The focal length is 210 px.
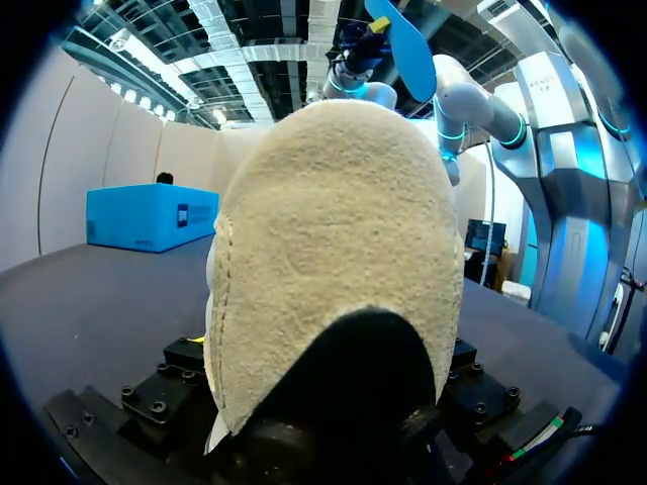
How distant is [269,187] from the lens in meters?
0.046

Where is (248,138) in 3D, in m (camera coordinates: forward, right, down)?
(2.306, -0.916, -1.350)

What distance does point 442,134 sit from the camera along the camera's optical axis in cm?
51.8

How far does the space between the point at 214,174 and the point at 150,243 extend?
244.5cm

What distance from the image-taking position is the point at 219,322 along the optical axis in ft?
0.142

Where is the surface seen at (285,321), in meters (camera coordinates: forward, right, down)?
(0.042, -0.007, 0.015)

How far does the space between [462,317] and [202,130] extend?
9.578 ft

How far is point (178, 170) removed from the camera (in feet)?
6.457

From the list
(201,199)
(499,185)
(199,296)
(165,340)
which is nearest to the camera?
(165,340)

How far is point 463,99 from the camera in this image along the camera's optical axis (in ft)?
0.980

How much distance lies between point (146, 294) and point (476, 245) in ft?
9.155

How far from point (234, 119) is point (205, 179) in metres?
3.411

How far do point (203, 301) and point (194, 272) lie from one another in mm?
106

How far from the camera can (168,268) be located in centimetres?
27.2

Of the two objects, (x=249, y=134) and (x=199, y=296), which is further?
(x=249, y=134)

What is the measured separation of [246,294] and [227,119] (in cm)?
602.8

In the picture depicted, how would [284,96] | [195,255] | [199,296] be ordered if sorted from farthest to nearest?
1. [284,96]
2. [195,255]
3. [199,296]

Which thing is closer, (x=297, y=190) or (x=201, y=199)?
(x=297, y=190)

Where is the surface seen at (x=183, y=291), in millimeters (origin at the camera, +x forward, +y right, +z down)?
(208, -161, 51)

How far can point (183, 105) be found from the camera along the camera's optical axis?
11.643 feet

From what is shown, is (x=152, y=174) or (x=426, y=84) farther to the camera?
(x=152, y=174)

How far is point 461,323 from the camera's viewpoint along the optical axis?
188mm

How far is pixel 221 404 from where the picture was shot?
40 millimetres
